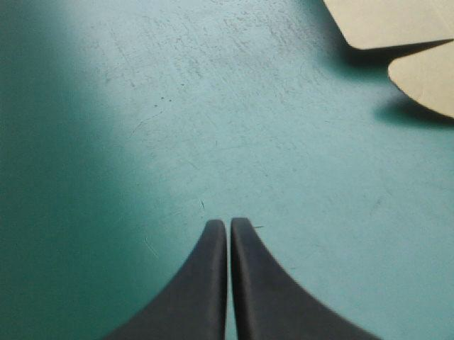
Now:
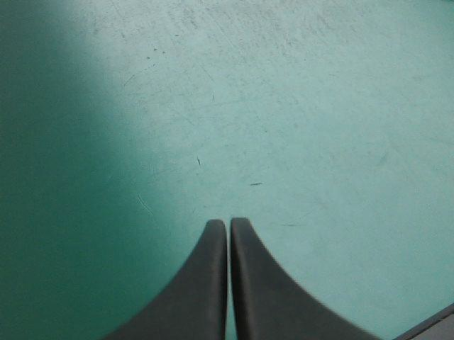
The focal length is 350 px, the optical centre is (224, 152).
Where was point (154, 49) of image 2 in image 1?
[162, 98]
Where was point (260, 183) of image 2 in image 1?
[261, 226]
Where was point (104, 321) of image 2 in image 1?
out of view
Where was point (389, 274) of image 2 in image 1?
[387, 317]
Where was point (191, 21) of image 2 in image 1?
[196, 71]
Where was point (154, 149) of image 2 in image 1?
[160, 193]
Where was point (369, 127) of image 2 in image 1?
[364, 171]
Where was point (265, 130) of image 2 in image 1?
[266, 174]
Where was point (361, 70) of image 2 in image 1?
[355, 117]
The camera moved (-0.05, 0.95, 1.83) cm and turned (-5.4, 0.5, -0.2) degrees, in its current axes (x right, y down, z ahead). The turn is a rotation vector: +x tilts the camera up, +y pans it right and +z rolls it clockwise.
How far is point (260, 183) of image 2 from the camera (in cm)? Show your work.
In image 1: (261, 226)
Lens distortion: small
Corrected for the turn = (261, 226) rotated by (5.4, -0.5, 0.2) degrees = (257, 192)
Parallax in y = 192 − 183 = 9 px, too small to triangulate
Depth by eye ≈ 27.2 cm
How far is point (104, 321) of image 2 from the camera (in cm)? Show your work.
In image 1: out of view, so can't triangulate
Depth by eye ≈ 22.5 cm
